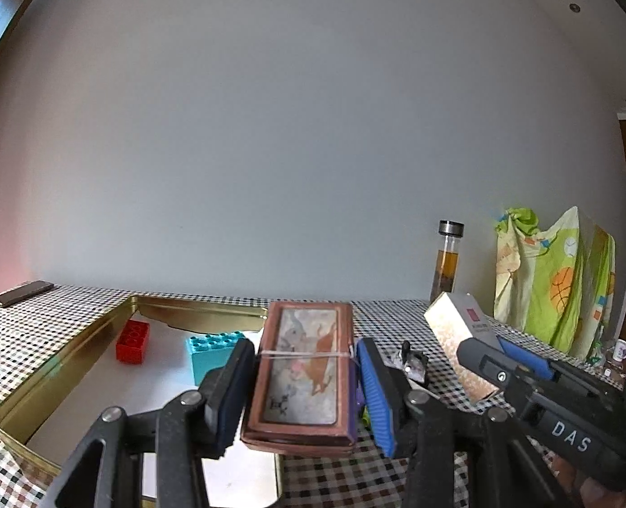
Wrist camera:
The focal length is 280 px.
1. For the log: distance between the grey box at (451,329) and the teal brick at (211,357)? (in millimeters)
about 206 millimetres
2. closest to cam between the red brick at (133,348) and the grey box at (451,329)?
the grey box
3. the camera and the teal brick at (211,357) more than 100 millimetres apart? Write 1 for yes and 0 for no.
1
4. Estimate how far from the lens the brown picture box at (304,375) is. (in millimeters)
about 99 millimetres
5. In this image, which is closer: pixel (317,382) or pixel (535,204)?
pixel (317,382)
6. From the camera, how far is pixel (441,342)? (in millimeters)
about 160 millimetres
